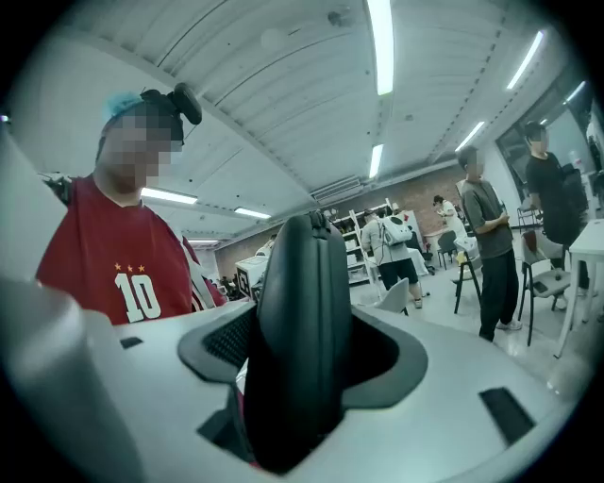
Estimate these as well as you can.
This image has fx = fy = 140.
Estimate the distance from the camera to the point at (229, 293). Use meters. Round it.
5.0 metres.
Distance of the point at (175, 186) from the lens in meters? Round it.
2.0 metres.
farther from camera: the point at (366, 177) or the point at (420, 243)?
The point at (366, 177).
What distance separates the point at (188, 220) from the point at (366, 177) in meters? Round it.
5.1 metres.
camera to the point at (188, 220) distance pls
Use meters. Round it.
3.4 metres.
is the point at (368, 277) further away than 8 metres from cam
Return a boolean.
False
Looking at this photo, what's the depth of the point at (417, 202) in meters? Round it.
3.4 metres.
